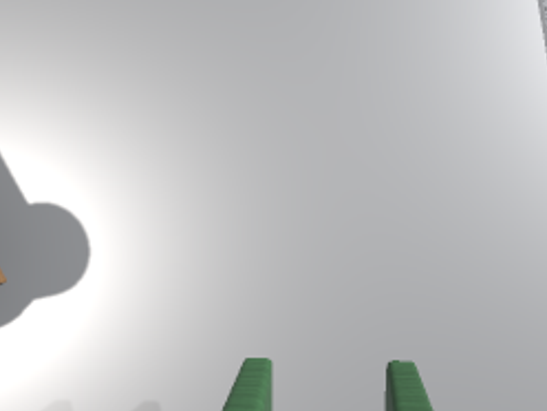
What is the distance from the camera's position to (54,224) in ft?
0.83

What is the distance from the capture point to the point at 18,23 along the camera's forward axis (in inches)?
9.87

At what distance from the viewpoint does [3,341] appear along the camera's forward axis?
26.0 cm

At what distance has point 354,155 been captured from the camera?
0.23 metres

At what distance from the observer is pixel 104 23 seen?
245 mm

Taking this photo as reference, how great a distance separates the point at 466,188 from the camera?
228 mm
